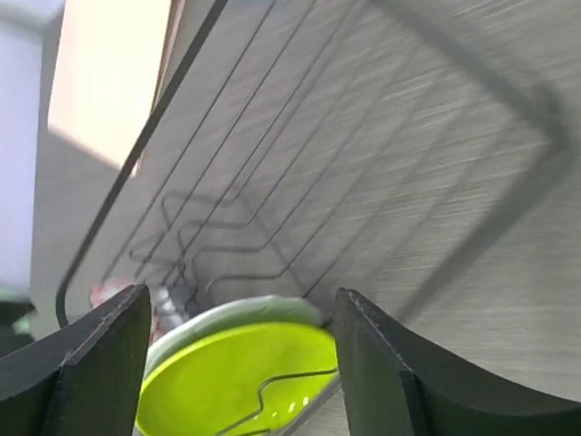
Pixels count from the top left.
Operator: Does reaching the rack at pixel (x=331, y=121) mean moving the hand left or right?
Robot: Right
Operator: The green plate at pixel (x=242, y=313) and the lime-green plate at pixel (x=204, y=387), which one is more close to the robot fingers?
Robot: The green plate
Operator: remaining gripper advance to the rack? No need to be exact.
Robot: 262 millimetres
